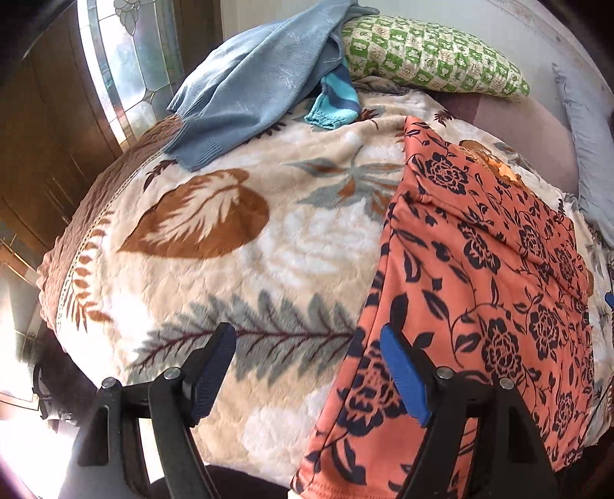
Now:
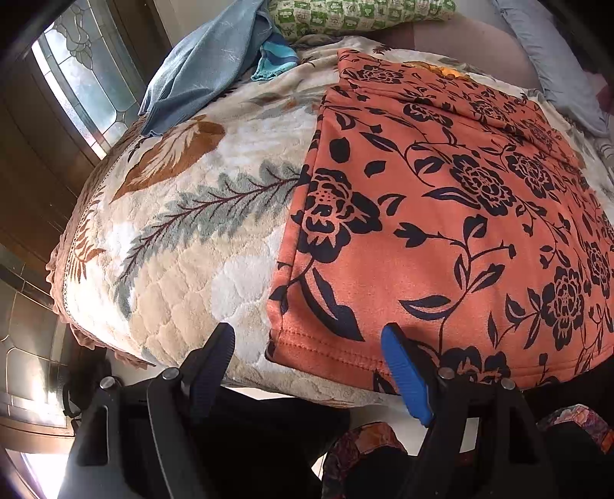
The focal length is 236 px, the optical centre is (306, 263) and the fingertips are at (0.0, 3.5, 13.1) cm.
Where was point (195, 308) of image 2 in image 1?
[226, 435]
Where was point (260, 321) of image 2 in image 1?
[289, 460]
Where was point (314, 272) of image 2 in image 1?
[344, 441]
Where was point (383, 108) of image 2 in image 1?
[447, 244]
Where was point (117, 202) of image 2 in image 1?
[126, 256]
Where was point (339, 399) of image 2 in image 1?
out of view
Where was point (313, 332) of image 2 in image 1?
[335, 486]
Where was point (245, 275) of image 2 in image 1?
[281, 426]
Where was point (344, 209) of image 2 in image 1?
[386, 394]
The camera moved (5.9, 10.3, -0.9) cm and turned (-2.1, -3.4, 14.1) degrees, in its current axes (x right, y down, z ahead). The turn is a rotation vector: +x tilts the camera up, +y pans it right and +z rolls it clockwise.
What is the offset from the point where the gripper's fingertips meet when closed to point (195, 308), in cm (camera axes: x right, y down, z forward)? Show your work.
Same point in image 1: (226, 435)
Lens distortion: too large to triangulate
Depth ~ 15.2 cm
Right of the camera ~ -7.8 cm
Down from the camera ~ 3.2 cm
From the fingertips = (right, down, depth) - fingertips = (-7.8, 3.2, 15.2) - (0.0, 3.5, 13.1) = (-7.8, -0.3, 2.1) cm
Would the fingertips close on that exact spot? no
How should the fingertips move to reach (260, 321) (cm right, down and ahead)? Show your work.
Same point in image 1: (289, 460)
Lens distortion: too large to triangulate
Depth ~ 14.3 cm
Right of the camera ~ -2.8 cm
Down from the camera ~ 3.7 cm
From the fingertips = (right, down, depth) - fingertips = (-2.8, 3.7, 14.3) - (0.0, 3.5, 13.1) = (-2.8, 0.2, 1.2) cm
Would the fingertips close on that exact spot? maybe
